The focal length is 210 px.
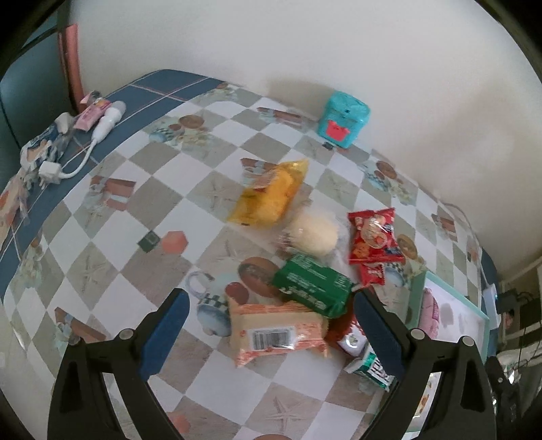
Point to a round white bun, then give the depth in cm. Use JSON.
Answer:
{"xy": [314, 233], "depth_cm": 21.4}

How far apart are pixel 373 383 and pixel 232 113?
49.5cm

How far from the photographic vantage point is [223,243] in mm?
229

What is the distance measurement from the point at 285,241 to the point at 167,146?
0.785ft

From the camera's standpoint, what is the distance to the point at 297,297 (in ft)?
0.640

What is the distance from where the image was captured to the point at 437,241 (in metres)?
0.315

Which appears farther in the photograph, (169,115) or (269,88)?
(269,88)

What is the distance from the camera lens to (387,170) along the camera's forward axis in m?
0.372

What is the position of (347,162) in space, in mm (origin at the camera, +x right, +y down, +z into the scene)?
(144, -130, 351)

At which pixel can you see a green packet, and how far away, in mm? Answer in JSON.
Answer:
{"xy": [313, 286], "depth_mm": 187}

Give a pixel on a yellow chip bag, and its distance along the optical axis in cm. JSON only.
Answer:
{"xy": [271, 194], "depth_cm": 21.2}

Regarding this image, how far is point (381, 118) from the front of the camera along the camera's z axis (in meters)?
0.337

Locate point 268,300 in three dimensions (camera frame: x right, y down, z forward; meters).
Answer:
(-0.001, 0.071, 0.211)

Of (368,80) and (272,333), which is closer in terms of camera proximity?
(272,333)

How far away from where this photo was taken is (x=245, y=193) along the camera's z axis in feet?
0.724

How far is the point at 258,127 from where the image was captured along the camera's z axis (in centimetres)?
34.6

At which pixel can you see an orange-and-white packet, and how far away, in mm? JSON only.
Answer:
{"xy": [276, 332], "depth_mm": 162}

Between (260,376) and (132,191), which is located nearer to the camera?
(260,376)

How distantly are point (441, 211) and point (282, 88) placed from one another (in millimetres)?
460

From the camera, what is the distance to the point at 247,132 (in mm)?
331

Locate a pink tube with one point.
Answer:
(90,113)

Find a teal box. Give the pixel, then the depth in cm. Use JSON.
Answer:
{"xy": [342, 120], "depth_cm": 31.4}

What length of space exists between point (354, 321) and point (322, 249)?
8.4 centimetres
